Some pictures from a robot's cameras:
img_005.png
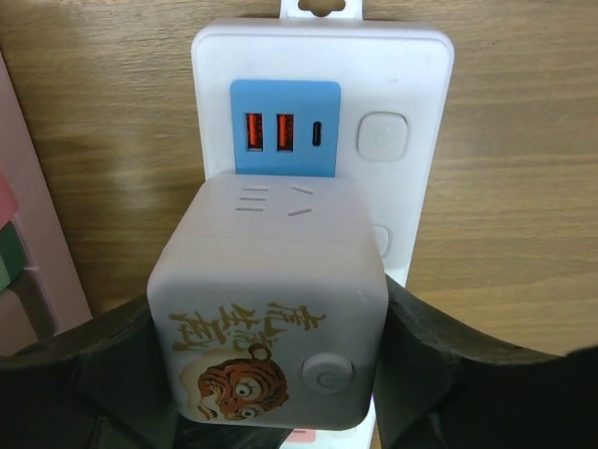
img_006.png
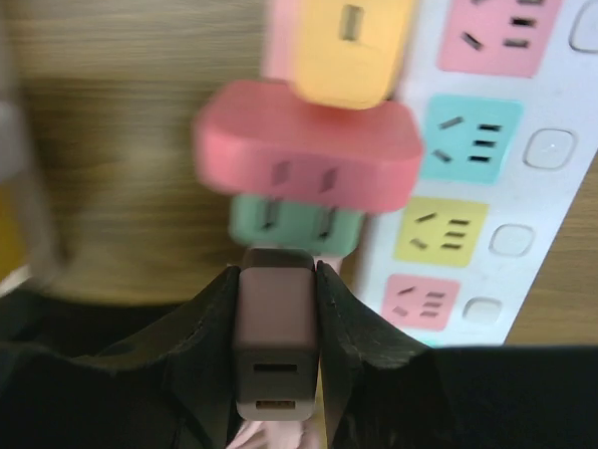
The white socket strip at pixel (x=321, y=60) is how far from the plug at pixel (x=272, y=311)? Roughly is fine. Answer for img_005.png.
The direct distance between the plug at pixel (x=272, y=311) and the white socket strip at pixel (x=321, y=60) works out to 7 cm.

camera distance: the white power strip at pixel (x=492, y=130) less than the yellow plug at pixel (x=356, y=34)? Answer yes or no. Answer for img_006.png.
no

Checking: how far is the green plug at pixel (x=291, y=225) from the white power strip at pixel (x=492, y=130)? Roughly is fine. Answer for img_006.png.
The green plug at pixel (x=291, y=225) and the white power strip at pixel (x=492, y=130) sit about 8 cm from each other.

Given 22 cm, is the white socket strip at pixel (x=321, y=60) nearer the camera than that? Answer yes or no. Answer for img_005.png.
yes

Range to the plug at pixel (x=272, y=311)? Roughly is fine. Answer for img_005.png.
The camera is separated from the plug at pixel (x=272, y=311) by 9 cm.

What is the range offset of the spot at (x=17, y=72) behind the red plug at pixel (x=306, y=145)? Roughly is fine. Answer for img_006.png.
Measured from the camera, the spot at (x=17, y=72) sits behind the red plug at pixel (x=306, y=145) by 8 cm.

